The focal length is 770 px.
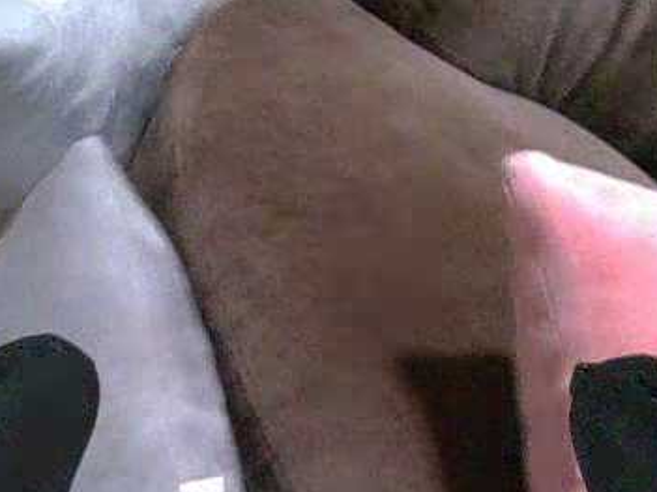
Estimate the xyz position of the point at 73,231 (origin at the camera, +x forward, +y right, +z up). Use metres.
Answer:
(0.319, -0.108, 0.006)

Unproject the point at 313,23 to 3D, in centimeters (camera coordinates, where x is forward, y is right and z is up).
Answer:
(49.8, -1.0, 13.9)

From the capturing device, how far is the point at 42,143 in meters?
0.42

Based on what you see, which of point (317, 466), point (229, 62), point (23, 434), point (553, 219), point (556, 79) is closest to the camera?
point (23, 434)

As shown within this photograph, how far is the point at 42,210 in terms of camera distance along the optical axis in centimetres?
32.4

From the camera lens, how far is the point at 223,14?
49.6cm

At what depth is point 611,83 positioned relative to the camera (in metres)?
0.68

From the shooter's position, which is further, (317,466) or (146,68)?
(146,68)

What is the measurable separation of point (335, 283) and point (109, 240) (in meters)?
0.10

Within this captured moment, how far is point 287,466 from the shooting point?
31.6 centimetres

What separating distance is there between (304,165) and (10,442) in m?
0.33

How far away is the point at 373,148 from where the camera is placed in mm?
417

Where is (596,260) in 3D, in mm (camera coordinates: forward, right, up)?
(256, 87, -6)

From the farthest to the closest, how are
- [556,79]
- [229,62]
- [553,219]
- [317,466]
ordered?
1. [556,79]
2. [229,62]
3. [317,466]
4. [553,219]

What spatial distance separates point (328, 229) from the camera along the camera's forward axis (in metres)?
0.37

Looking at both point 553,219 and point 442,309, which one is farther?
point 442,309

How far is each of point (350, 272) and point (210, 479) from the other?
0.13m

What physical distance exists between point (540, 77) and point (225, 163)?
14.56 inches

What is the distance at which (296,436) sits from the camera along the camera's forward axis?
319 mm

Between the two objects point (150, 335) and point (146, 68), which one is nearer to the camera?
point (150, 335)

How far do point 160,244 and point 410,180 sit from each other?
13.9 cm

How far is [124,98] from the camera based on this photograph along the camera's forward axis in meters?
0.46

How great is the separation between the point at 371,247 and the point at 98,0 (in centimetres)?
21.4
